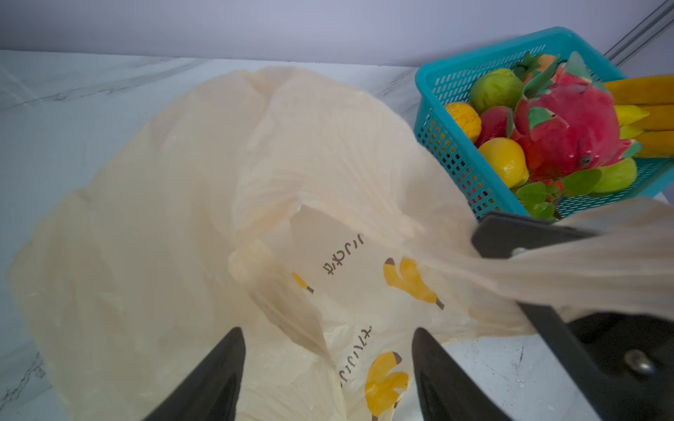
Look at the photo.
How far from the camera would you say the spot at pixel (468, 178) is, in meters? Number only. 0.285
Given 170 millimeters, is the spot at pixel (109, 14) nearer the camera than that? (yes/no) No
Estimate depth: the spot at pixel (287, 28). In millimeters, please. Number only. 395
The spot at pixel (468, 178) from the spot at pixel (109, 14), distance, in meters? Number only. 0.547
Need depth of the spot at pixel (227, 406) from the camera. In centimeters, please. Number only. 8.0
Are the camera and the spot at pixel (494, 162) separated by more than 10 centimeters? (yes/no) Yes
